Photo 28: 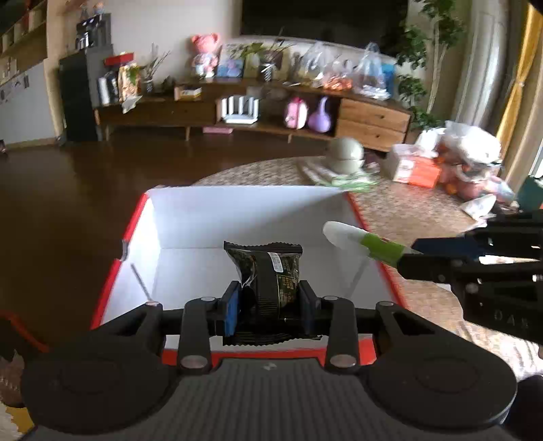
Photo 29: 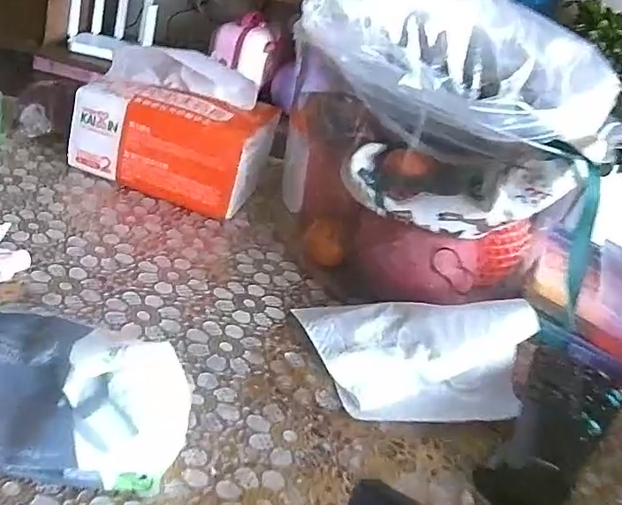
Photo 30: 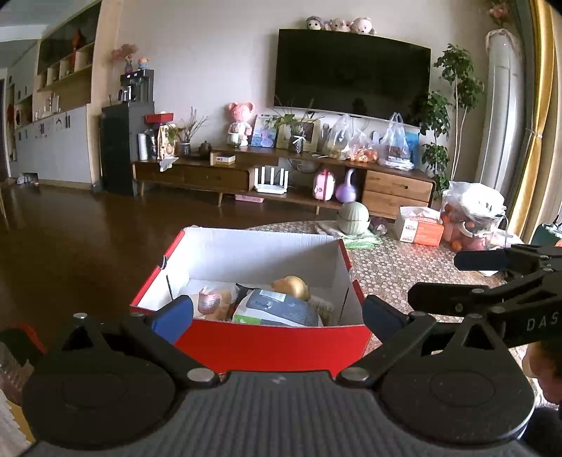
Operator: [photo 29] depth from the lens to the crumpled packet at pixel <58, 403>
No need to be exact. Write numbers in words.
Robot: twenty-two centimetres
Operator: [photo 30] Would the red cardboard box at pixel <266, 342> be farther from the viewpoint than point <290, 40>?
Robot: no
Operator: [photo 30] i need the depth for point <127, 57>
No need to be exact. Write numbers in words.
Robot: one hundred eighty-nine centimetres
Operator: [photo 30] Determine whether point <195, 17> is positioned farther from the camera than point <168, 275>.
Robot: yes
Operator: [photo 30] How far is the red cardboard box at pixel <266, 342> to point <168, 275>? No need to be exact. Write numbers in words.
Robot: nineteen centimetres
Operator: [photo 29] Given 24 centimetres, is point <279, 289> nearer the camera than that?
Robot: no
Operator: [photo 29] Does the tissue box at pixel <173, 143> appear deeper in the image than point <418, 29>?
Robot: yes
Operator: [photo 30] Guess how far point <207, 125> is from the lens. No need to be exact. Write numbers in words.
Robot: two hundred eighteen centimetres
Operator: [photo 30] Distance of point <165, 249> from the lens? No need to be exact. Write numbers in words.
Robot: one hundred fifty-seven centimetres
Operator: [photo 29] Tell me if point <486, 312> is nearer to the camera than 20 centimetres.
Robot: no
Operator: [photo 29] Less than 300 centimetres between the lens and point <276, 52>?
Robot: yes
